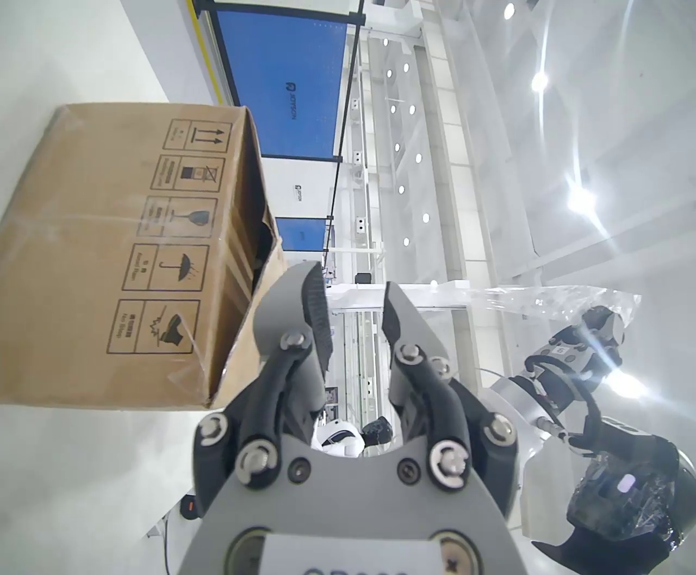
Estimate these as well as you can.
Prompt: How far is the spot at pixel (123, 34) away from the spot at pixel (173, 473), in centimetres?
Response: Straight line: 59 cm.

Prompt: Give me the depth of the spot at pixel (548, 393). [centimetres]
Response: It's 26 cm away.

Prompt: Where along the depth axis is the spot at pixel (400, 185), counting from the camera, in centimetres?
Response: It's roughly 704 cm from the lens.

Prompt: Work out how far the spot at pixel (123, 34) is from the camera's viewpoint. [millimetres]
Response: Roughly 259 mm from the viewpoint.

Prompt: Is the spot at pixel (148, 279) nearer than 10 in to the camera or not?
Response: yes

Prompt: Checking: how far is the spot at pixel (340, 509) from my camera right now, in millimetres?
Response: Depth: 52 mm.

